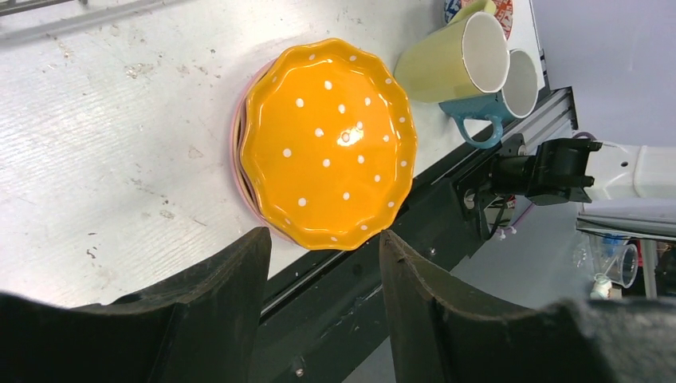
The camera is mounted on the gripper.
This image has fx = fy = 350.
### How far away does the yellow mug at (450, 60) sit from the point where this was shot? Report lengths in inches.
about 13.6 in

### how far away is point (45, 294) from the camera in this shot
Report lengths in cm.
about 25.7 cm

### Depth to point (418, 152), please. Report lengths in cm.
about 46.9 cm

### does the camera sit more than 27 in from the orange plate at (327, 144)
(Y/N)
N

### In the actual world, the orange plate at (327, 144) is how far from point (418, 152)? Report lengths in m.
about 0.184 m

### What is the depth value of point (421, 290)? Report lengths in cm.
about 8.1 cm

